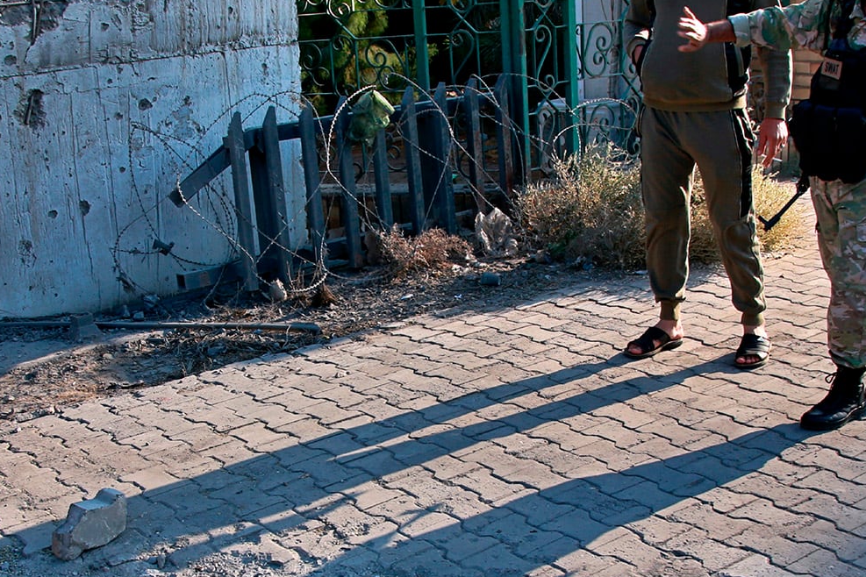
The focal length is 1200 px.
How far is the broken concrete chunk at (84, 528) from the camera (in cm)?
404.3
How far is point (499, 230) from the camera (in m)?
7.211
